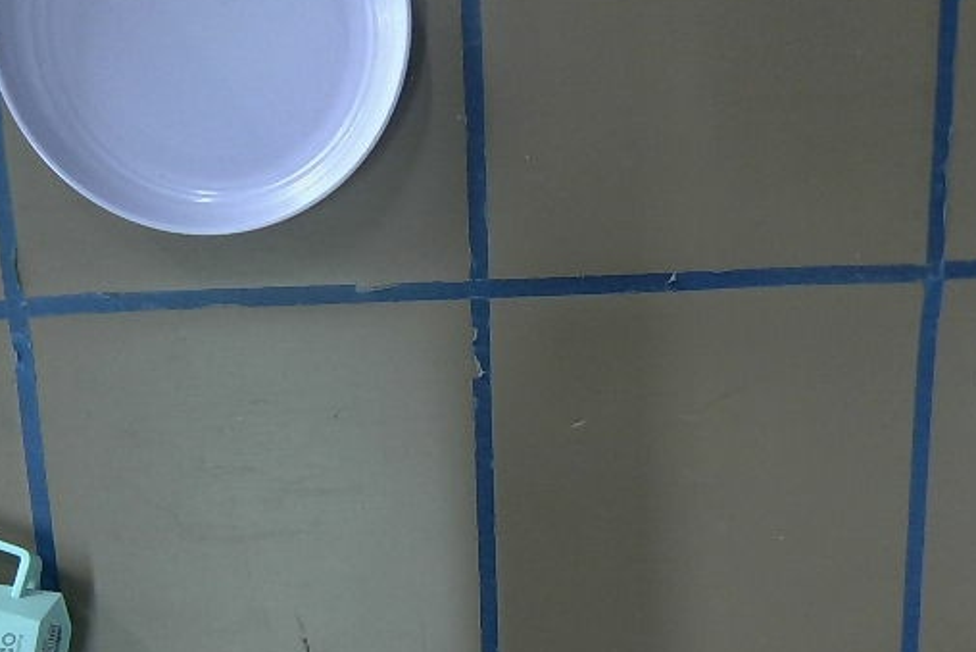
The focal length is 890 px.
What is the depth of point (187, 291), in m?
0.463
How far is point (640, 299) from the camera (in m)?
0.469
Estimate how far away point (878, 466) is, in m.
0.489
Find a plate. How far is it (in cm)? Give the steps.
Pixel: (206, 100)
Edge pixels: (6, 102), (394, 102)
Apparent size = 394 − 6 = 388 px
Physical size ≈ 18.6 cm
Distance = focal length × physical size ÷ apparent size = 890 × 18.6 ÷ 388 = 42.7 cm
